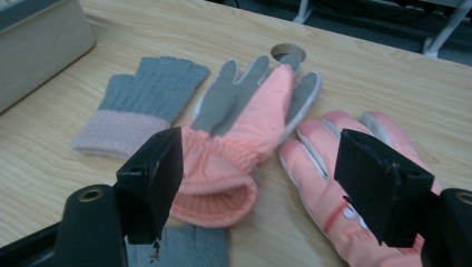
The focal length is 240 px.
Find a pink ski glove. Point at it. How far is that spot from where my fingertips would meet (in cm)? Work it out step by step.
Where the fingertips would meet: pixel (254, 147), depth ≈ 11.2 cm
Pink ski glove: pixel (233, 136), depth ≈ 20.7 cm
Ahead = object depth - fingertip depth = 20.7 - 11.2 = 9.5 cm
Right of the fingertips ≈ -1.1 cm
Down from the fingertips ≈ -0.4 cm
Distance = √(ahead² + right² + down²) = √(9.5² + (-1.1)² + (-0.4)²) = 9.6 cm
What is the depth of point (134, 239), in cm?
7.2
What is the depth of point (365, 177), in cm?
8.1
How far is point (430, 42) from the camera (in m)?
1.320
